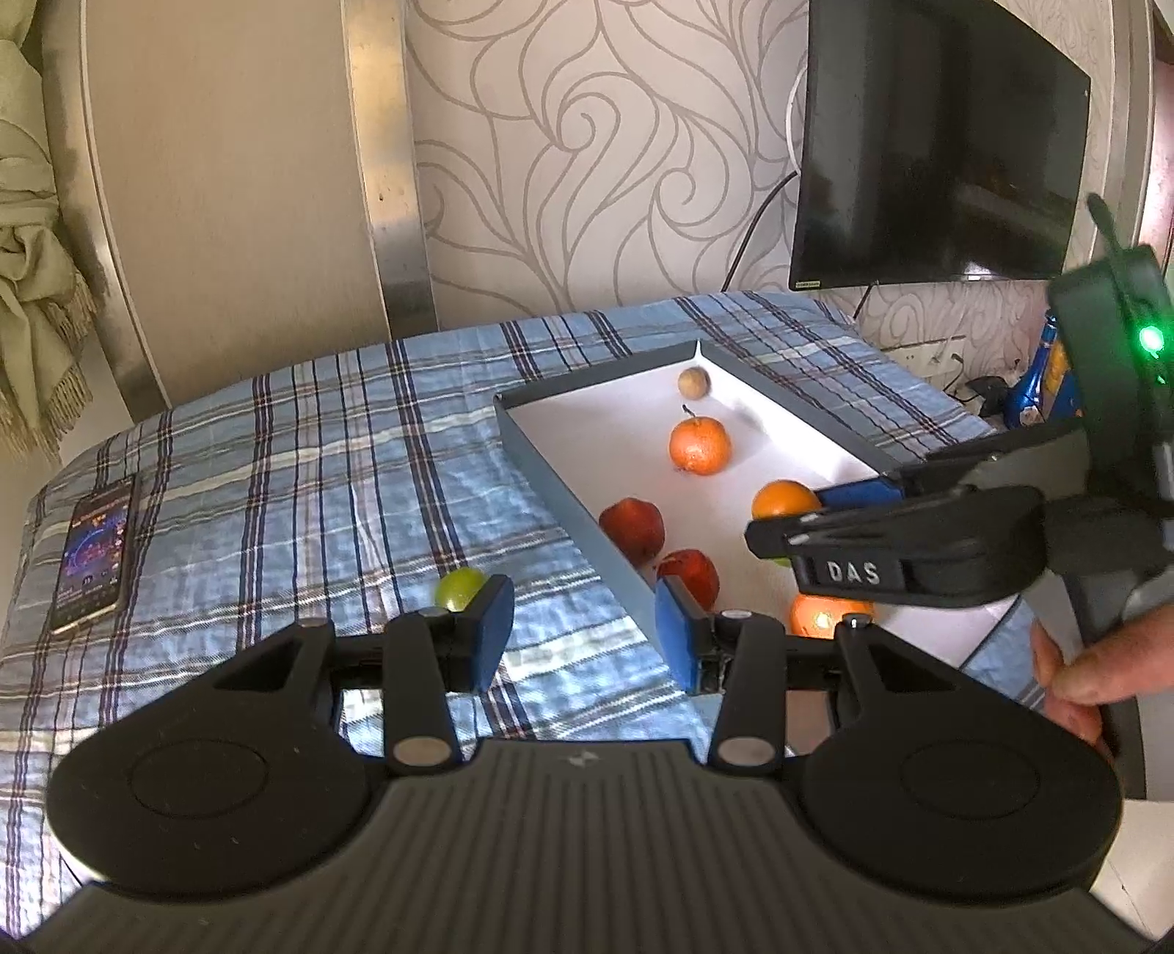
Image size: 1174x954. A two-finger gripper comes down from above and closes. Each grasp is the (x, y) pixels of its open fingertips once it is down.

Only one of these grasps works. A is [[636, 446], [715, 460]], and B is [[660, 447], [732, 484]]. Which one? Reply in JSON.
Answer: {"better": "B", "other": "finger_hits_object"}

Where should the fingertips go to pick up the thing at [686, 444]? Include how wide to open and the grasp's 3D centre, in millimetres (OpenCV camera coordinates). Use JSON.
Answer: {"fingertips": [[659, 456], [739, 467]], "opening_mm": 52, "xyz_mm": [72, 0, 342]}

